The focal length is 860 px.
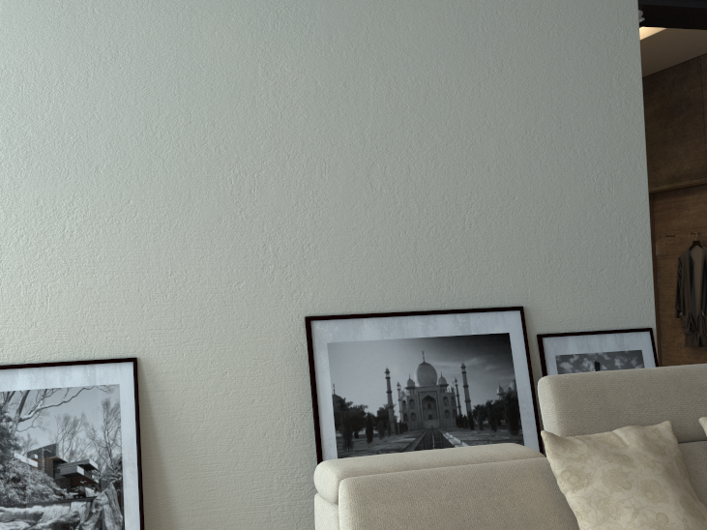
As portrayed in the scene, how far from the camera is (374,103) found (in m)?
4.35

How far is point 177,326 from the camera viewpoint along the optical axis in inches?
157

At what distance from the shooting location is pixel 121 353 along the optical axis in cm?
390

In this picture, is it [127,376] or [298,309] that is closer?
[127,376]

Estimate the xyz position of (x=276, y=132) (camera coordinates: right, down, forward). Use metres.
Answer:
(-0.38, -0.65, 4.17)

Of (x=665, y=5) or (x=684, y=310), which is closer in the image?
(x=665, y=5)

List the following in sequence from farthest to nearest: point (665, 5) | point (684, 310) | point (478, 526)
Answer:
point (684, 310) → point (665, 5) → point (478, 526)

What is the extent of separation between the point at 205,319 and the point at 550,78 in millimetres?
2261

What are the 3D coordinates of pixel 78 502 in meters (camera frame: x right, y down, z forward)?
(-1.20, 1.04, 3.70)

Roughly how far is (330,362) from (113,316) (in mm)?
1052

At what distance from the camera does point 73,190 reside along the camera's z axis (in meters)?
3.85

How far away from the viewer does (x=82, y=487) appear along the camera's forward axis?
3.72 metres

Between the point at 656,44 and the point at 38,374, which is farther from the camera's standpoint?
the point at 656,44

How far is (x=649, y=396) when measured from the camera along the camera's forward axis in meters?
3.03

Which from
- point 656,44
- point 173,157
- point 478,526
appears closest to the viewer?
point 478,526

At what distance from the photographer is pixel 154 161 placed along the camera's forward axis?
3976 mm

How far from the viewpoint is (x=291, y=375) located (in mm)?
4154

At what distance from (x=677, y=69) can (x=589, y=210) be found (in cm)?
314

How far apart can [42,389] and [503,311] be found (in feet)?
7.59

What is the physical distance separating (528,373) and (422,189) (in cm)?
110

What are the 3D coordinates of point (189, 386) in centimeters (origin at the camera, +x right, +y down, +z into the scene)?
(-77, 57, 399)

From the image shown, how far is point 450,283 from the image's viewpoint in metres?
4.44

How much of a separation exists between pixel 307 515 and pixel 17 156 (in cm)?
216
